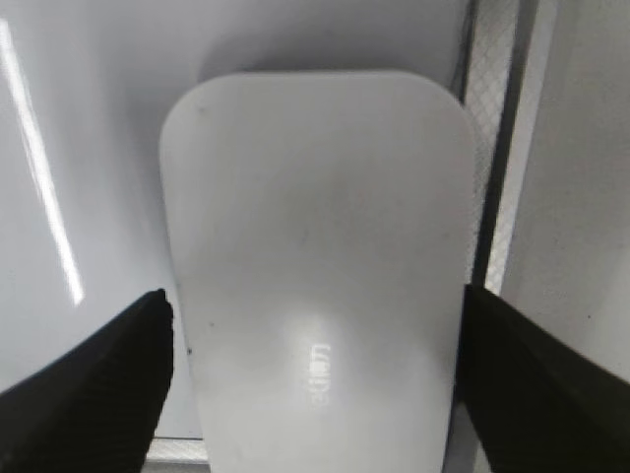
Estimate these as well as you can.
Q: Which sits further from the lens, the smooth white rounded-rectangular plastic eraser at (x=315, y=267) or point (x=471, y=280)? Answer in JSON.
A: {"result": "point (x=471, y=280)"}
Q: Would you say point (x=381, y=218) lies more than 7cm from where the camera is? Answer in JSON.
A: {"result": true}
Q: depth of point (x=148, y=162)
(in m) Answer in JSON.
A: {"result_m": 0.131}
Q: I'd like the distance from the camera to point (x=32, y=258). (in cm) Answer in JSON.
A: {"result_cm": 14.7}
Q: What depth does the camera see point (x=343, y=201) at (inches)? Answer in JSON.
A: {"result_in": 3.9}
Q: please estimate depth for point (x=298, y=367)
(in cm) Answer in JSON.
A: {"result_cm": 11.3}
